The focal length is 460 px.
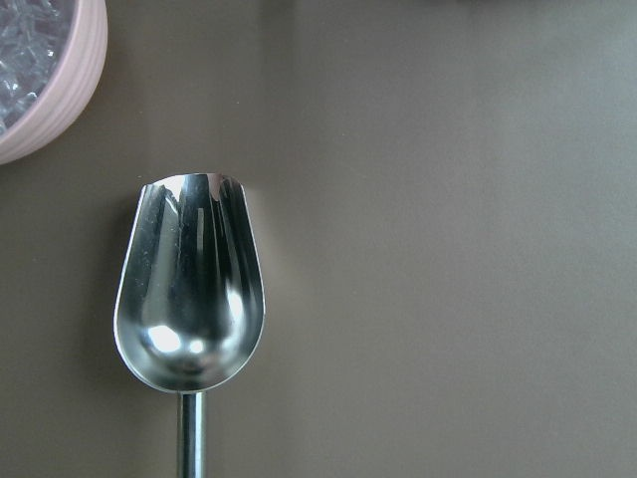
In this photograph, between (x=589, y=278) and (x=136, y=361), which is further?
(x=589, y=278)

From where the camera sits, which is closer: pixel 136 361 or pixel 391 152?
pixel 136 361

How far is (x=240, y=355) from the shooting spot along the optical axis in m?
0.307

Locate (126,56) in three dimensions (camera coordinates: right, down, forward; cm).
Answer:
(-14.2, -13.4, 34.0)

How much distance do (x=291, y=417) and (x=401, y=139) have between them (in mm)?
218

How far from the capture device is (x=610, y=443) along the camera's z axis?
330 millimetres

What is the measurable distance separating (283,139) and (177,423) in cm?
22.2

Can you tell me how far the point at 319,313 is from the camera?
335mm

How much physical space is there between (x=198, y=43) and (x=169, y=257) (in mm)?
159

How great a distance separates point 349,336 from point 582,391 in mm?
172

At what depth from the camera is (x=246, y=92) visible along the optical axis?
33.7cm

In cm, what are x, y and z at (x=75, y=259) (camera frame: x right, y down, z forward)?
(-18.1, 1.6, 34.0)

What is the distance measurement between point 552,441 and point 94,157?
39.3cm

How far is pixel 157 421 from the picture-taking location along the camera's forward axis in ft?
1.110

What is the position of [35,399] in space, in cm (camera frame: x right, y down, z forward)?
(-21.1, 12.1, 34.1)

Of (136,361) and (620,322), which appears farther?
(620,322)

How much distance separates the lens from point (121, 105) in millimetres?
340

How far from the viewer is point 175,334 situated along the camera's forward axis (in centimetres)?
31.3

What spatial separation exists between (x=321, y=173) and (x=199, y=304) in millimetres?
126

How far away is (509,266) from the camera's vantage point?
33.2 cm

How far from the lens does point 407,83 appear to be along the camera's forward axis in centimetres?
33.4
